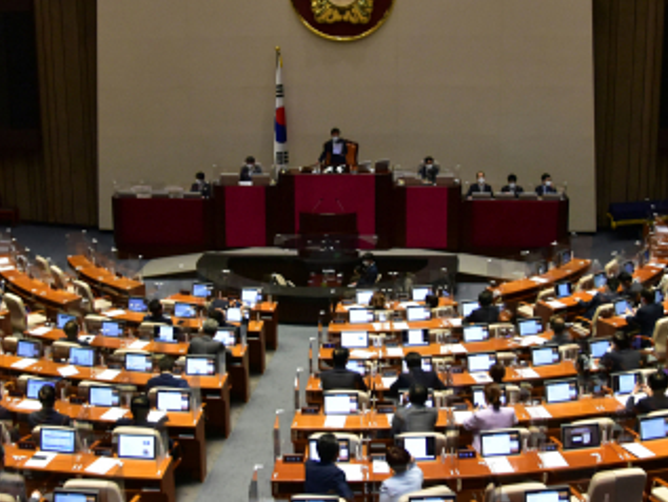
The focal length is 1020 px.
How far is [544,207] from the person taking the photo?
18502mm

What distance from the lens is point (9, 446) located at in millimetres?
8742

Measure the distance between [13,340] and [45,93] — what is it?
11.1 metres

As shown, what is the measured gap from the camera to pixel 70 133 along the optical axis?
22.0 meters

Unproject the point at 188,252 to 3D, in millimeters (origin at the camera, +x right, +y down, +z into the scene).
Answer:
(-2747, 22, 19281)

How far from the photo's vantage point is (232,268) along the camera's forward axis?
17812mm

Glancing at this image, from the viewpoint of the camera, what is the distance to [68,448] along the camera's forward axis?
8.64 meters

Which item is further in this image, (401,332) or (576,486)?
(401,332)

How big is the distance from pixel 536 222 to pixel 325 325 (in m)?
5.70

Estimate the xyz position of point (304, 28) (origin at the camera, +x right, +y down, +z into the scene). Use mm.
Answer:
(-581, -4395, 20248)

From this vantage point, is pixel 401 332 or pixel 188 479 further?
pixel 401 332

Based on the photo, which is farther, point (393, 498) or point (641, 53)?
point (641, 53)

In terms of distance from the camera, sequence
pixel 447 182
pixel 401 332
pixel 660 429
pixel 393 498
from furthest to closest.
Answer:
pixel 447 182
pixel 401 332
pixel 660 429
pixel 393 498

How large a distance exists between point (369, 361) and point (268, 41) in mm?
10776

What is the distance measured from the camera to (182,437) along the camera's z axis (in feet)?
31.2

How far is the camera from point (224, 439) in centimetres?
1089

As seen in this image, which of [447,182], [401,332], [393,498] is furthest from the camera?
[447,182]

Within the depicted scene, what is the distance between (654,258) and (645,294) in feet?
12.8

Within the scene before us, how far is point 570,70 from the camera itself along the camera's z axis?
20024mm

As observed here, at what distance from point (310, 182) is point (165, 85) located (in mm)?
4089

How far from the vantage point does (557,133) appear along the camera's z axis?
66.6 feet

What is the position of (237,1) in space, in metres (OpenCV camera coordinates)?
(-1.91, -4.93, 20.24)

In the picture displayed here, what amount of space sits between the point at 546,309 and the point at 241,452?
216 inches
